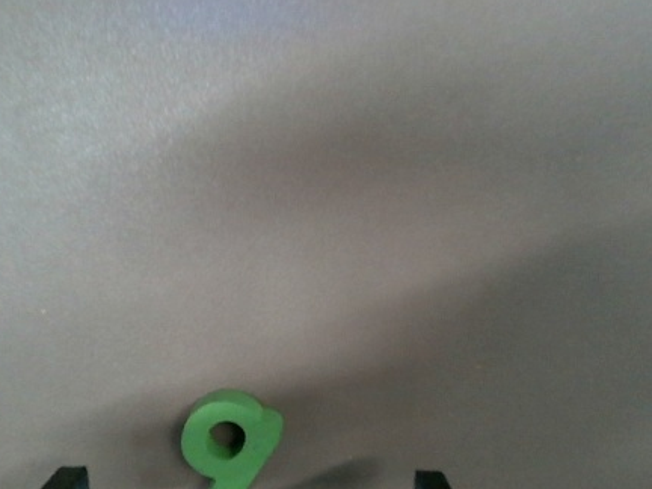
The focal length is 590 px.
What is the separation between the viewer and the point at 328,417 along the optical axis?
0.162 meters

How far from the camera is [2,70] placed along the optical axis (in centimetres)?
14.2

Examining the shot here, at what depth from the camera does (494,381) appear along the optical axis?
0.532 ft

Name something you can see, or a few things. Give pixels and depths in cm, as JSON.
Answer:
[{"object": "dark green letter", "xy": [228, 447], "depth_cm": 16.0}]

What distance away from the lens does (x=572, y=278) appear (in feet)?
0.517

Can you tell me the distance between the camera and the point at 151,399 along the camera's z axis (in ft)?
0.522

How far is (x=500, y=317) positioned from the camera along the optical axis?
0.159 metres

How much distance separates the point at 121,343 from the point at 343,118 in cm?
8.4

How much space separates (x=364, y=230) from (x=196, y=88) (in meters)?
0.055

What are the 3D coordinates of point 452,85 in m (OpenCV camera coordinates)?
(0.031, -0.039, 0.147)

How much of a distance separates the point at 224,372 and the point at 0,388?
0.063 m

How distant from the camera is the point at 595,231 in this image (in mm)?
155

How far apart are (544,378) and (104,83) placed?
0.139m

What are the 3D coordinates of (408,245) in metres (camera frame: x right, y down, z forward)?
(0.021, 0.000, 0.154)

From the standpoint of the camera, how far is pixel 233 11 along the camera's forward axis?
0.142 metres
